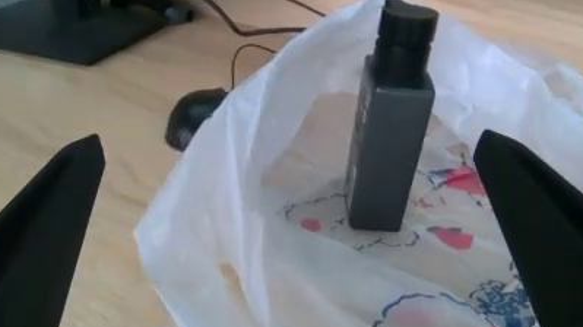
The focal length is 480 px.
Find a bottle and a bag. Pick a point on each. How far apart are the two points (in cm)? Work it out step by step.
Bottle: at (390, 124), depth ≈ 26.7 cm
Bag: at (260, 286), depth ≈ 21.3 cm
Difference across the image ≈ 10.8 cm
Depth difference = 26.7 - 21.3 = 5.4 cm
Total distance = sqrt(difference across the image^2 + depth difference^2) = sqrt(10.8^2 + 5.4^2) = 12.1 cm
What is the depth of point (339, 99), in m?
0.416
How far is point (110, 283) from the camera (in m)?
0.273
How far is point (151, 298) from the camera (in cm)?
26.5
